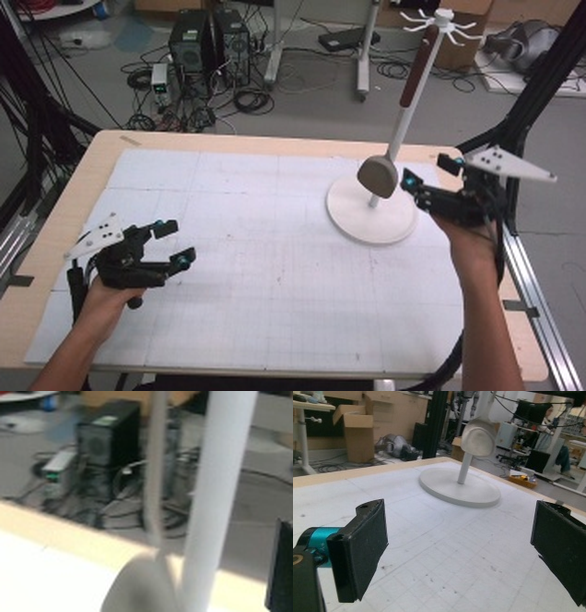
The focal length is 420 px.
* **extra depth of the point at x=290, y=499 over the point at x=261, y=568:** 0.5m
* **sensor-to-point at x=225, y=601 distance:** 0.5m
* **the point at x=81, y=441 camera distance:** 1.8m
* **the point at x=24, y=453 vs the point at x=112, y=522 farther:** the point at x=24, y=453
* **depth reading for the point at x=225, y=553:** 1.7m
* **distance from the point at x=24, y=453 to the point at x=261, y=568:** 1.5m
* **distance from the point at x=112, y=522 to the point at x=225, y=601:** 1.4m
